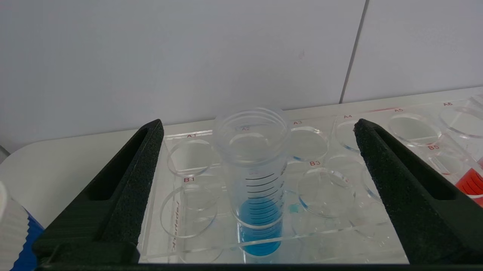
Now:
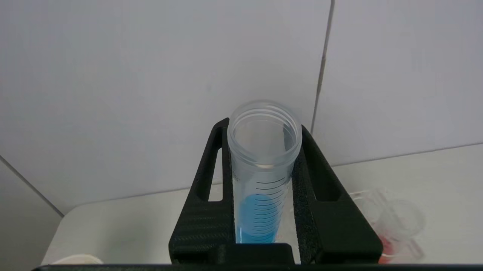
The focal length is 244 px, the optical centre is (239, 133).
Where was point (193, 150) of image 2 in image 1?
[183, 62]
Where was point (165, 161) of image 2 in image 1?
[145, 81]
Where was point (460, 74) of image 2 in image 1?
out of view
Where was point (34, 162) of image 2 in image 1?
out of view
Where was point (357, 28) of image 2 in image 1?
out of view
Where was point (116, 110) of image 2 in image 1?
out of view
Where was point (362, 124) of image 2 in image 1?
[425, 31]
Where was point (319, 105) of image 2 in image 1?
out of view
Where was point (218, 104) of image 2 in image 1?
out of view
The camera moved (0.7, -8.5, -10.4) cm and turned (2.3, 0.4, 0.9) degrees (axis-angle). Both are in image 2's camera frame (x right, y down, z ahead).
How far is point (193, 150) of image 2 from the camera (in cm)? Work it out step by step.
Same point in image 1: (183, 62)
Lens distortion: small
Corrected for the turn = (183, 62) rotated by (-2.3, -0.4, -0.9) degrees = (181, 73)
Disparity in y = 73 - 150 = -77 px
Pixels from centre = 73 - 133 = -60 px
Depth = (focal length * move down - pixels from centre * move ahead) / disparity = (244 * (-8.5) - (-60) * (-10.4)) / (-77) = (-2074 - 624) / (-77) = -2698 / (-77) = 35.0 cm
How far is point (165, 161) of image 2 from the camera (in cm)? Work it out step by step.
Same point in image 1: (145, 81)
Lens distortion: small
Corrected for the turn = (145, 81) rotated by (-2.3, -0.4, -0.9) degrees = (143, 93)
Disparity in y = 93 - 161 = -68 px
Pixels from centre = 93 - 133 = -40 px
Depth = (focal length * move down - pixels from centre * move ahead) / disparity = (244 * (-8.5) - (-40) * (-10.4)) / (-68) = (-2074 - 416) / (-68) = -2490 / (-68) = 36.6 cm
